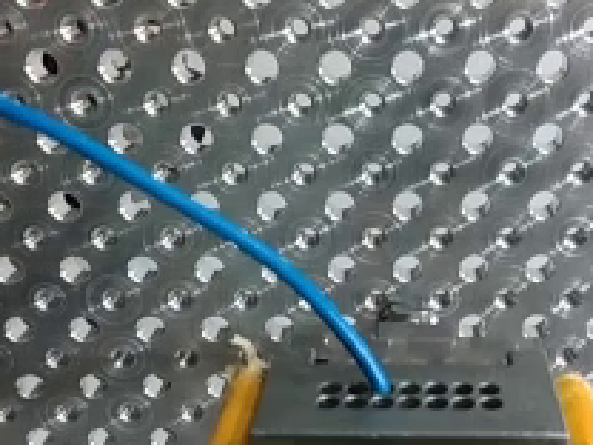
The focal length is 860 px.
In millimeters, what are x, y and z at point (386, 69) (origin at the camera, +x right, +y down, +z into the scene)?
(25, -42, 239)

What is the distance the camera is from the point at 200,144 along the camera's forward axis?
0.252m

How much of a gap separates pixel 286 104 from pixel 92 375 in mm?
108

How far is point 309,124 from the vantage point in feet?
0.809

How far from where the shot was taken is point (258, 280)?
26.5cm

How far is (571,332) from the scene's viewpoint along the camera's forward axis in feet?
0.850

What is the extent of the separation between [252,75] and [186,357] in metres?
0.093

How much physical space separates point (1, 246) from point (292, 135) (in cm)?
9.4

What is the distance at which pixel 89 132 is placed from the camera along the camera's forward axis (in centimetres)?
25.4

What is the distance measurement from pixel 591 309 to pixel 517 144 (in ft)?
0.191

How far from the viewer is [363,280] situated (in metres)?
0.261

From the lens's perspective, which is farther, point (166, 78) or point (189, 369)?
point (189, 369)

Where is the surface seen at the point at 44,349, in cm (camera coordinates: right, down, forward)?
(-7.8, 4.0, 28.0)

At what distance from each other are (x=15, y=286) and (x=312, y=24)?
0.397 feet

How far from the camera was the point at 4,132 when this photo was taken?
257 mm

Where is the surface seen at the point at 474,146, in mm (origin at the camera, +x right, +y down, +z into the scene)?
(51, -22, 243)

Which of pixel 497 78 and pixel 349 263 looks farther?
pixel 349 263

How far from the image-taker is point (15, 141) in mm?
258

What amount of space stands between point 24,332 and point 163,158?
7.4cm

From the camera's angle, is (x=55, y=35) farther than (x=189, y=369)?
No

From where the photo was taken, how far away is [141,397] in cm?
28.3
